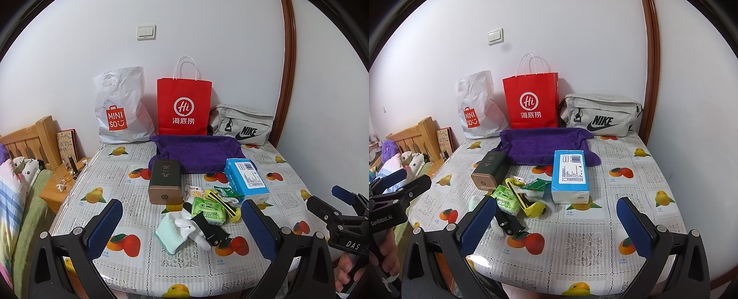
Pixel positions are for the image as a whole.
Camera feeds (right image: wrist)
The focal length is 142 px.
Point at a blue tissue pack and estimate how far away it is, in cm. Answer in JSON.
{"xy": [571, 176], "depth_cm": 34.8}
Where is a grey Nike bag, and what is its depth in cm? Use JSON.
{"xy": [602, 117], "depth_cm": 57.3}
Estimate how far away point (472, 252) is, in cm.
6.1
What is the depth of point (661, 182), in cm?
37.5
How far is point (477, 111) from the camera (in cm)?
53.6
